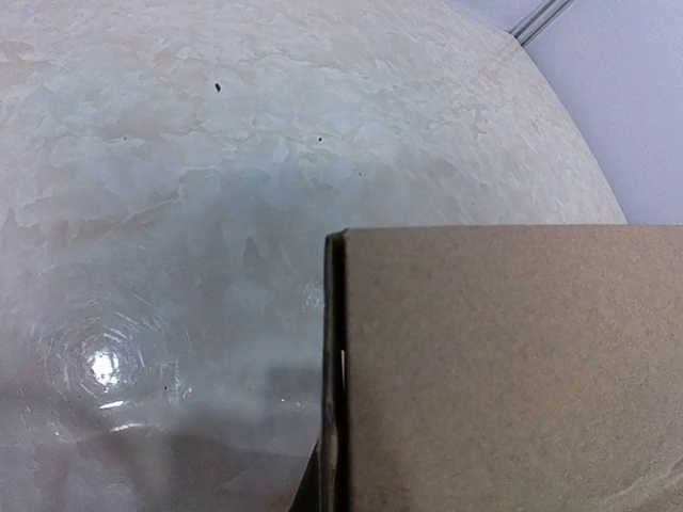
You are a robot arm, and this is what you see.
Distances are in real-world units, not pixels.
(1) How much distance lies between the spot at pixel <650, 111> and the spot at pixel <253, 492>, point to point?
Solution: 68.8 cm
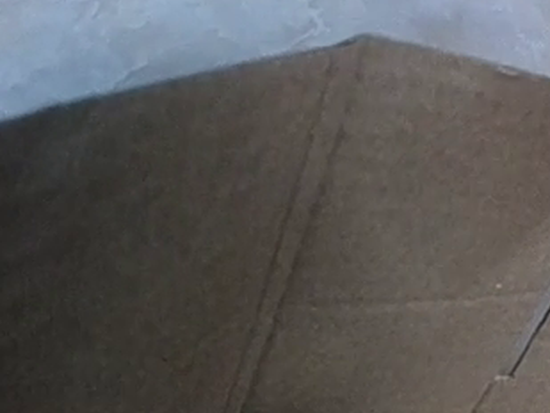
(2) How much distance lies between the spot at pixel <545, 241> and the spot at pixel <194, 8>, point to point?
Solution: 14.3 cm
